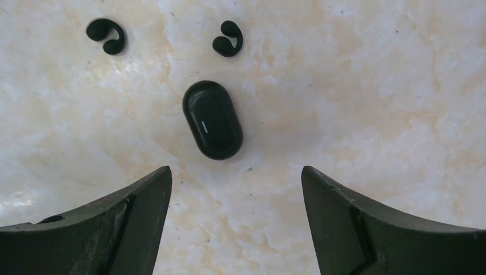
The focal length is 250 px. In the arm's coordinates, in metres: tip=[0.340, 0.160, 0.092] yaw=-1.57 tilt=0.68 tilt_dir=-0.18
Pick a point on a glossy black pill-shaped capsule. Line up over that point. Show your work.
Glossy black pill-shaped capsule: at (208, 108)
Going straight down, the gripper lands at: (227, 149)
Gap right in the picture ≈ -0.015 m
Gap up in the picture ≈ 0.034 m
Picture right, in the arm's axes = (cos(yaw), sin(yaw)) = (cos(-1.57), sin(-1.57)) = (0.001, -1.000)
Picture up, in the arm's axes = (-sin(yaw), cos(yaw)) = (1.000, 0.001)
Move = gap right × picture right + gap up × picture up = -0.015 × (0.001, -1.000) + 0.034 × (1.000, 0.001) = (0.034, 0.015) m
Goal = tip + move = (0.340, 0.160) + (0.034, 0.015) = (0.374, 0.175) m
Distance to move = √(0.034² + 0.015²) = 0.037 m
Lined up to begin with (within 0.02 m)? 0.037 ≥ 0.02, so no
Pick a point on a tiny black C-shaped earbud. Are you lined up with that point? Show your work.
Tiny black C-shaped earbud: at (98, 28)
Going straight down, the gripper lands at: (227, 149)
Gap right in the picture ≈ -0.095 m
Gap up in the picture ≈ 0.092 m
Picture right, in the arm's axes = (cos(yaw), sin(yaw)) = (cos(-1.57), sin(-1.57)) = (0.001, -1.000)
Picture up, in the arm's axes = (-sin(yaw), cos(yaw)) = (1.000, 0.001)
Move = gap right × picture right + gap up × picture up = -0.095 × (0.001, -1.000) + 0.092 × (1.000, 0.001) = (0.092, 0.095) m
Goal = tip + move = (0.340, 0.160) + (0.092, 0.095) = (0.432, 0.255) m
Distance to move = √(0.092² + 0.095²) = 0.132 m
Lined up (within 0.02 m)? 0.132 ≥ 0.02, so no
